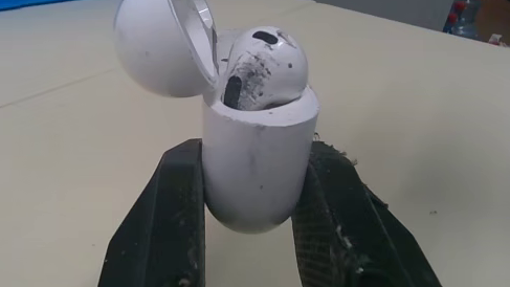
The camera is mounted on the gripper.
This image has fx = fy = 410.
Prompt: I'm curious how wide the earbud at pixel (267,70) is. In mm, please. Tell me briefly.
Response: Close to 14 mm.

